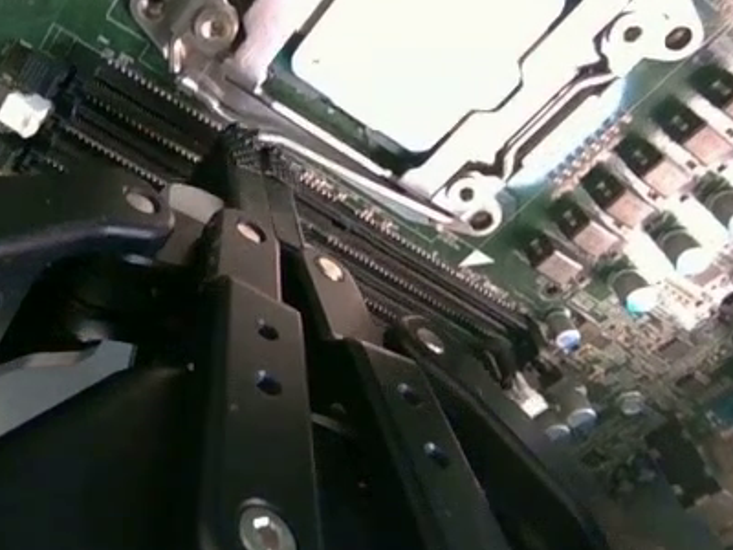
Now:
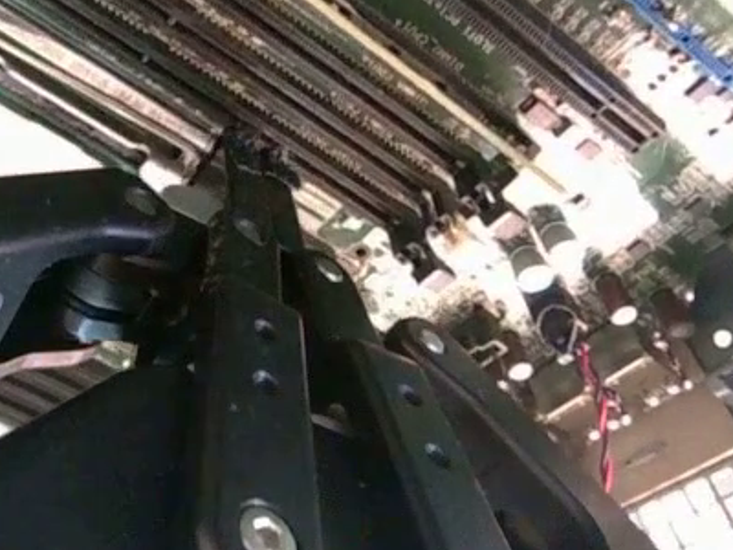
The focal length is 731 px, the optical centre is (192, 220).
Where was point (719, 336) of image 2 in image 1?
out of view
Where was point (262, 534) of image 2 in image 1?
on the gripper
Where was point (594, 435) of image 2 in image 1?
out of view
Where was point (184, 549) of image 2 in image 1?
on the gripper
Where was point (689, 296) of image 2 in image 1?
out of view
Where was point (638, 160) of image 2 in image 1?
out of view
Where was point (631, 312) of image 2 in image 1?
out of view
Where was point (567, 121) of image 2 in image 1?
out of view
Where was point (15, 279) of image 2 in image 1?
on the gripper
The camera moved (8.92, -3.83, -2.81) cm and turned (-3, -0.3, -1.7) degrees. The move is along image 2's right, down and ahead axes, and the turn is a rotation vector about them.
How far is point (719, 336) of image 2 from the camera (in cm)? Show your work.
Same point in image 1: out of view, so can't triangulate
Depth by eye ~ 17.6 cm
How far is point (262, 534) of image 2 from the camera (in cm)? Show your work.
Same point in image 1: it moves with the camera, so can't triangulate
Depth by eye ~ 6.2 cm
